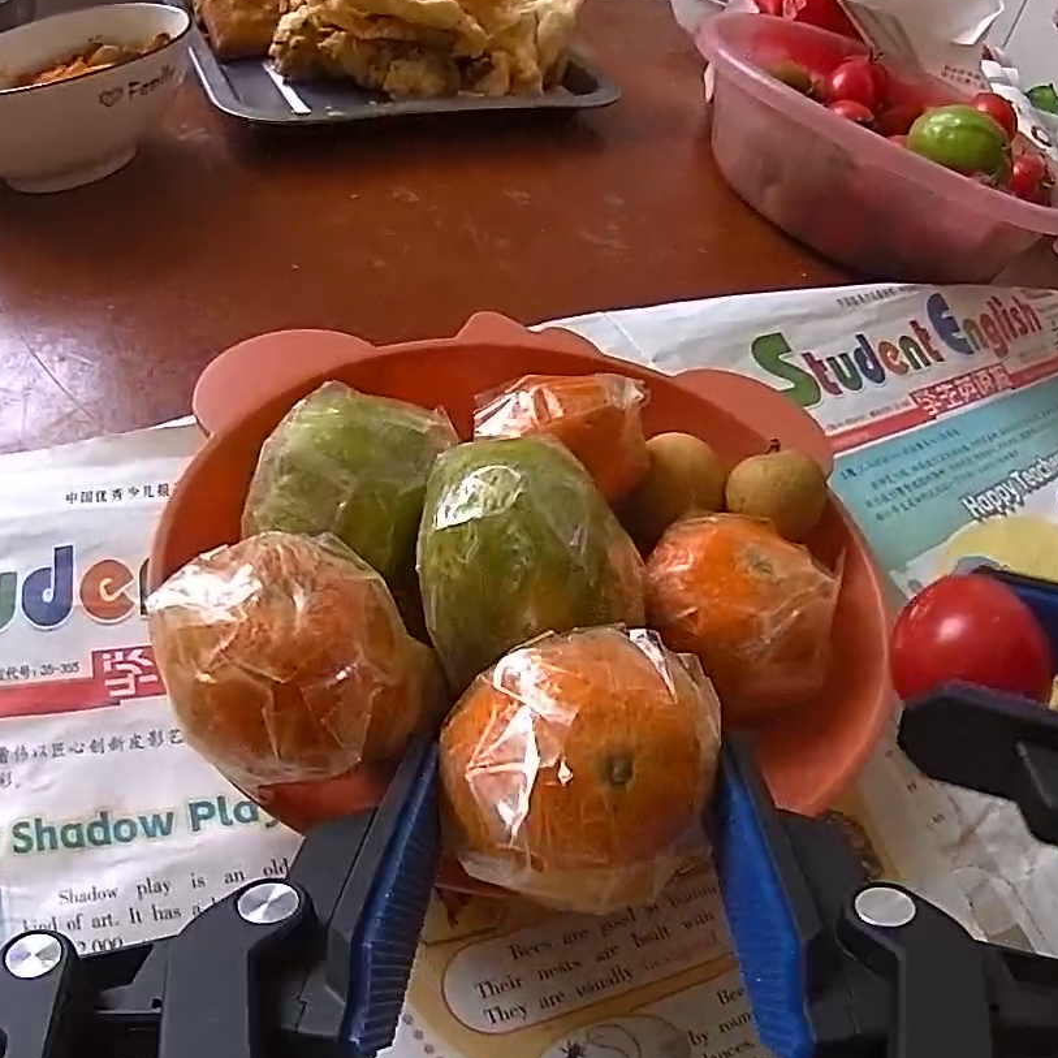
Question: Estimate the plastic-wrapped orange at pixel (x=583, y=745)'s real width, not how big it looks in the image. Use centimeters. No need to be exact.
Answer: 4 centimeters.

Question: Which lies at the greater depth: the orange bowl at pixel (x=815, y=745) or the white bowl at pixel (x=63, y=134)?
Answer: The white bowl.

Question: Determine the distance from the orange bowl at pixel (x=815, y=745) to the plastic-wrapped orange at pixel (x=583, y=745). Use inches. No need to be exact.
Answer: 3 inches.

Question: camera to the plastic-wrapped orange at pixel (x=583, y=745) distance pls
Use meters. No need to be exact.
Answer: 0.10 meters.

